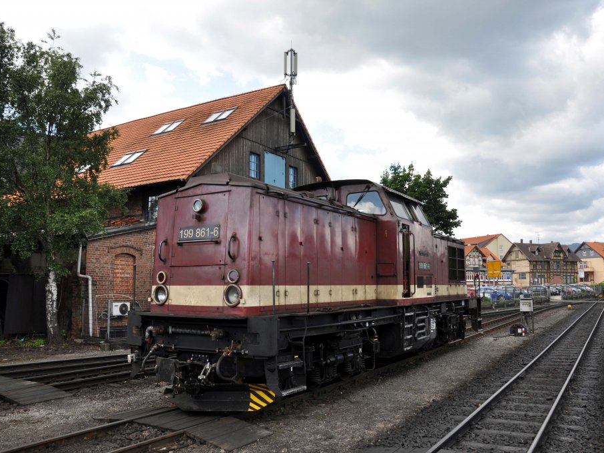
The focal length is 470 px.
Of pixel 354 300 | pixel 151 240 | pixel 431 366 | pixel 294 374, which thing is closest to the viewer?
pixel 294 374

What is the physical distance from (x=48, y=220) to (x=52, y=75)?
3977 mm

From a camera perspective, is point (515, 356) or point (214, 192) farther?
point (515, 356)

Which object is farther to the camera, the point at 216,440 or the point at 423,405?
the point at 423,405

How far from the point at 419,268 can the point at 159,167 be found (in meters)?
11.4

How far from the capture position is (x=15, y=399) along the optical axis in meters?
6.97

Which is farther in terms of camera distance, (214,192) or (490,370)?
(490,370)

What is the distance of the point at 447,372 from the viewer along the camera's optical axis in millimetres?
9086

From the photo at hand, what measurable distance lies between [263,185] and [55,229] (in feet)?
27.3

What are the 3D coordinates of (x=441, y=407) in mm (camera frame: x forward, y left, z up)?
(6713, -2020, -2622)

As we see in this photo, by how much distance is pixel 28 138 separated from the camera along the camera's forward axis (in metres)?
13.0

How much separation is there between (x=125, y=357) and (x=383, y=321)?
6466mm

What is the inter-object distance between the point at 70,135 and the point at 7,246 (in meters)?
4.81

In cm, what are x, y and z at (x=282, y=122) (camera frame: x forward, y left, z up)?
(2135, 91, 475)

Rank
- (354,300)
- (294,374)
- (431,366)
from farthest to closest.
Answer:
(431,366) → (354,300) → (294,374)

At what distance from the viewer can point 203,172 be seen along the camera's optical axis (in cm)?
1695

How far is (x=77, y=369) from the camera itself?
957cm

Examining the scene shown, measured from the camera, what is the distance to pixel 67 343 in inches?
524

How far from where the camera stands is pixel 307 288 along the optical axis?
6.73m

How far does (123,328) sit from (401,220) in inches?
375

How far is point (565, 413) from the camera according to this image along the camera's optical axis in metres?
6.49

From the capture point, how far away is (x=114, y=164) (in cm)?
2003

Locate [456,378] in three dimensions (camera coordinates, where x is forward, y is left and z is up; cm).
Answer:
(860, -287, -283)
